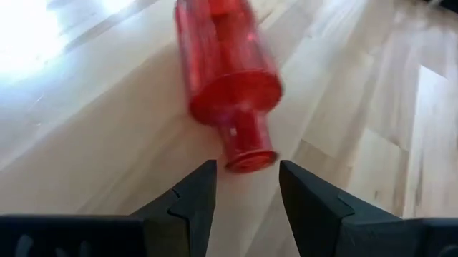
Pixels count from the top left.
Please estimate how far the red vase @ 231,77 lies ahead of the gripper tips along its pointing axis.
About 20 mm.
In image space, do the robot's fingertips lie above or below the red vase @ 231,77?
Below.
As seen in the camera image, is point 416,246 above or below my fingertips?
Below.
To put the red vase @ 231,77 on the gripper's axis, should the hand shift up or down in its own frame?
Up.
